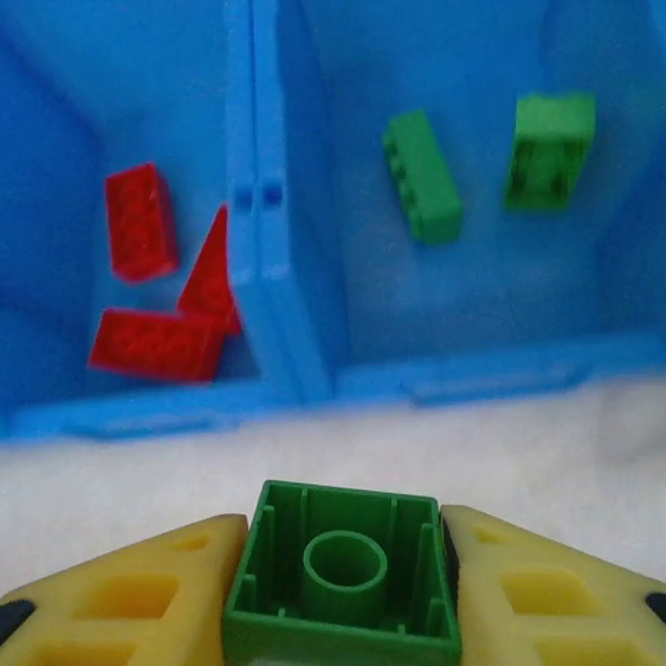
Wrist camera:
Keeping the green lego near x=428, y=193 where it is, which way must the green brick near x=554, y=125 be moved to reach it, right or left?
left

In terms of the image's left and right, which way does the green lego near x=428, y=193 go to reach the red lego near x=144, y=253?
left

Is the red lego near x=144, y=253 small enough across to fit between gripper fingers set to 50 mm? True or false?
True.

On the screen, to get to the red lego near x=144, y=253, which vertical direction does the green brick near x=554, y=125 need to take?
down

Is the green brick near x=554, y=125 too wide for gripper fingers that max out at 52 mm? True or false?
False.

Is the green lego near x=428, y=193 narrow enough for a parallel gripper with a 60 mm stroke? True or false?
True.

